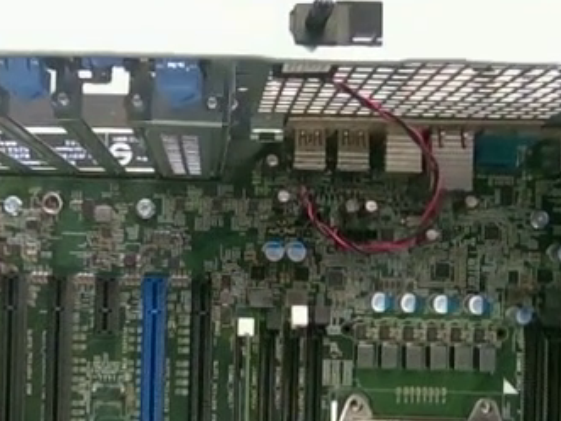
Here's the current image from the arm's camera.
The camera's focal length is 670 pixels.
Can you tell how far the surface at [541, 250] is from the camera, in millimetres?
310 millimetres

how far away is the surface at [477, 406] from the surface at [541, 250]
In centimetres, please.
7.4 centimetres

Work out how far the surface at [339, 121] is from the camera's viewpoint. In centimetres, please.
26.9 centimetres

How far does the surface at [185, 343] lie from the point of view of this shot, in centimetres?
28.8 centimetres

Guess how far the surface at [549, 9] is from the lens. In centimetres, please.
15.4 centimetres

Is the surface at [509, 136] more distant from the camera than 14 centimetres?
yes

